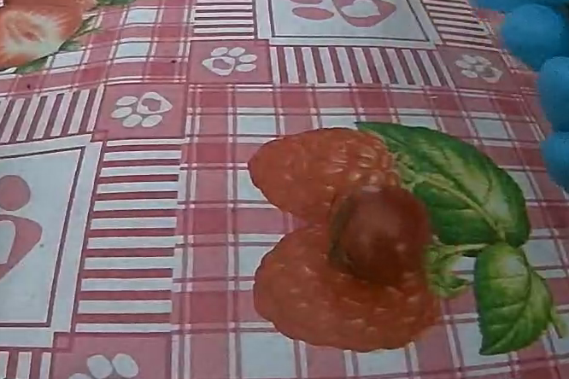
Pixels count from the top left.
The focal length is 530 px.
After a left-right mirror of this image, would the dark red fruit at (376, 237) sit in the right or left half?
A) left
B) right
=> A) left
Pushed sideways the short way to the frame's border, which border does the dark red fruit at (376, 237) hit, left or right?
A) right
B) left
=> A) right
